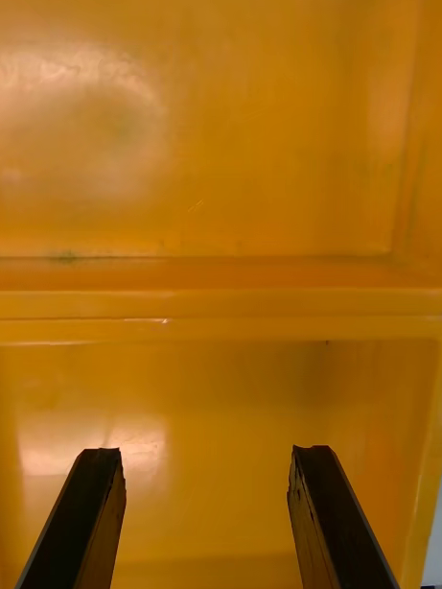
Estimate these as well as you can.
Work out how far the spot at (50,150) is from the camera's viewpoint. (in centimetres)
22.9
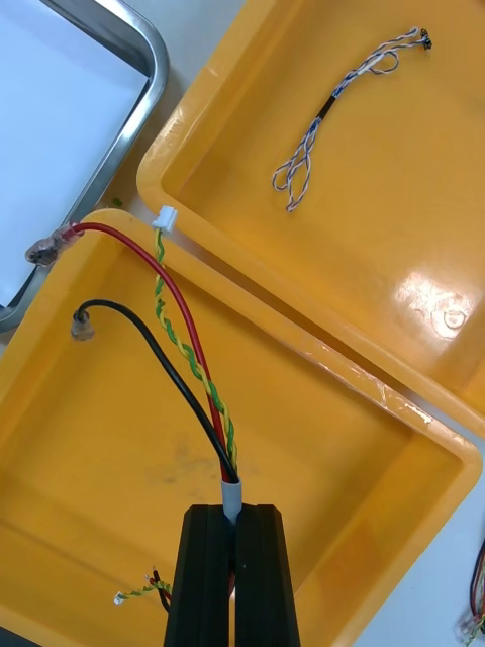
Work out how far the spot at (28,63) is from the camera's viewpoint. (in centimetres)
29.5
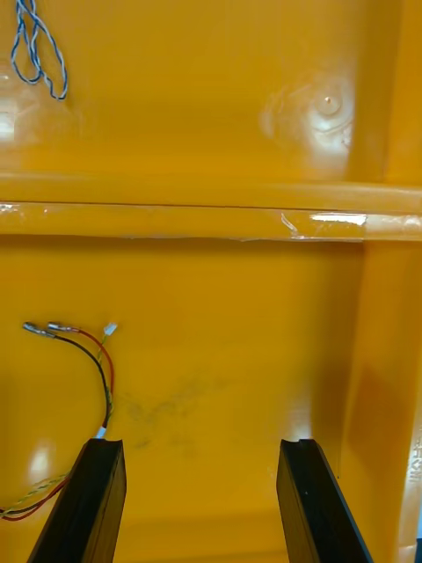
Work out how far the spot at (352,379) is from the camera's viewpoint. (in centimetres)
27.4
